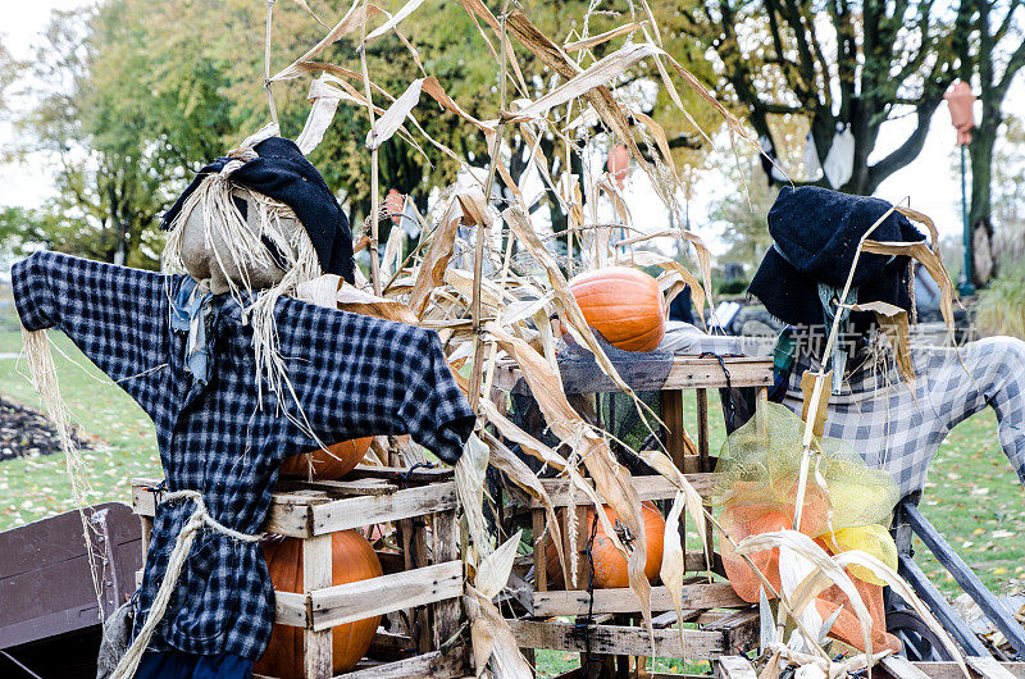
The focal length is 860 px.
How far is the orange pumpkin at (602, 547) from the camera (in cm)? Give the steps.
Endpoints: (546, 544), (663, 544)
Real size ≈ 33.4 cm
Size in pixels = 663 - 546 = 117 px
Distance from the camera = focal length · real size / size in pixels = 860 · 33.4 / 117 = 245.5 cm
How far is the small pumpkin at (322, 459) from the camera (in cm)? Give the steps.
Endpoints: (279, 474), (369, 449)
Real size ≈ 24.2 cm
Size in pixels = √((369 - 279)² + (474 - 449)²) = 93 px
Distance from the camera = focal length · real size / size in pixels = 860 · 24.2 / 93 = 223.8 cm
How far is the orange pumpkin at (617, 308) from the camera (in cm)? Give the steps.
Endpoints: (572, 294), (663, 294)
Real size ≈ 26.4 cm
Size in pixels = 663 - 572 = 91 px
Distance from the camera = focal length · real size / size in pixels = 860 · 26.4 / 91 = 249.5 cm
